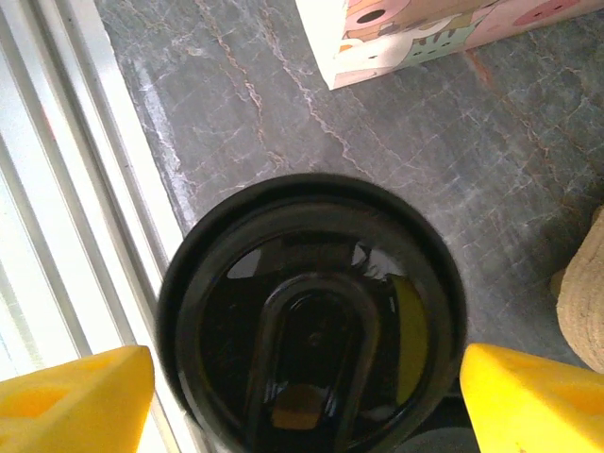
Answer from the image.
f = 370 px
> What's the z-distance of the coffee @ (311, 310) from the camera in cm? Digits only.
9.8
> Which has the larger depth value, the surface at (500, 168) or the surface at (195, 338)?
surface at (500, 168)
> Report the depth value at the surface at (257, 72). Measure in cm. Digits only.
20.6
